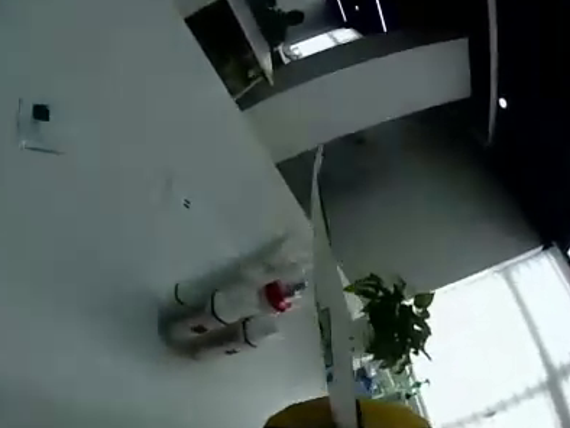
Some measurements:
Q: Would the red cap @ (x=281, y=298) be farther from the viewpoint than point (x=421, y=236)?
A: no
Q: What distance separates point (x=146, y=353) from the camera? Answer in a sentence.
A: Measured from the camera, point (x=146, y=353) is 0.26 m away.
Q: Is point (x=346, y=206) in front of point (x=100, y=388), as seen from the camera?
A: no
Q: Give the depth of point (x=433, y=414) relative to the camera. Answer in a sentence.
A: The distance between the lens and point (x=433, y=414) is 1.74 m.
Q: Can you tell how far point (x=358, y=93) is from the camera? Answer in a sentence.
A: The distance between the lens and point (x=358, y=93) is 2.50 m.
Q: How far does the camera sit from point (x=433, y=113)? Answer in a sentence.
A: The distance between the camera and point (x=433, y=113) comes out to 3.40 m.
